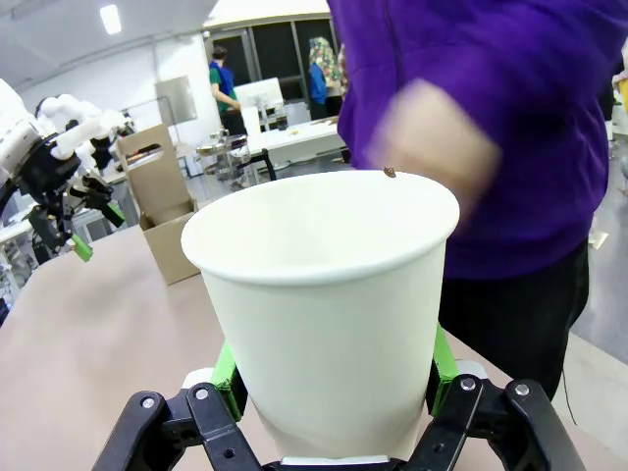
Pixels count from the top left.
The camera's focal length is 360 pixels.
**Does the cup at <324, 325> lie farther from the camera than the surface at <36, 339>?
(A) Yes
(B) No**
(B)

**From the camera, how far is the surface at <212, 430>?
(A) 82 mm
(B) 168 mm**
(A)

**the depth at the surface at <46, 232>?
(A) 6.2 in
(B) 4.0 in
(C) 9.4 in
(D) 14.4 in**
(D)

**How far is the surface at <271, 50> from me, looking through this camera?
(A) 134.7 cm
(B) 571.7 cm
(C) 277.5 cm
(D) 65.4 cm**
(B)

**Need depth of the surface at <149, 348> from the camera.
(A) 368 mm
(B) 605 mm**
(A)

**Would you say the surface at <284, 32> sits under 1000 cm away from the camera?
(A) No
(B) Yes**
(B)

